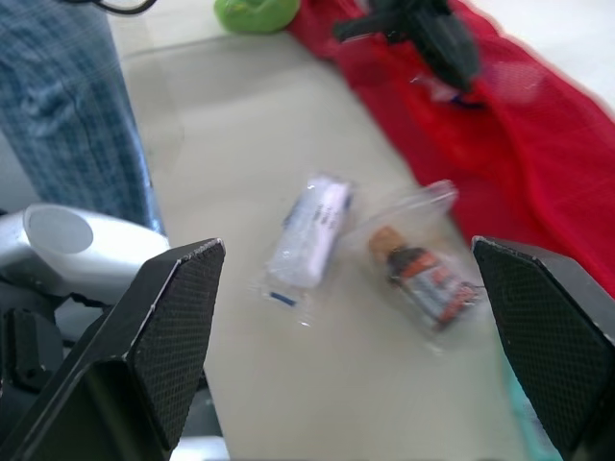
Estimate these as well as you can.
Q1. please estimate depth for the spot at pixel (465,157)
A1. Roughly 250 mm from the viewpoint.

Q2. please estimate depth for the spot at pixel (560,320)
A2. Roughly 66 mm from the viewpoint.

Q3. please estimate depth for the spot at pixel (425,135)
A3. Roughly 264 mm from the viewpoint.

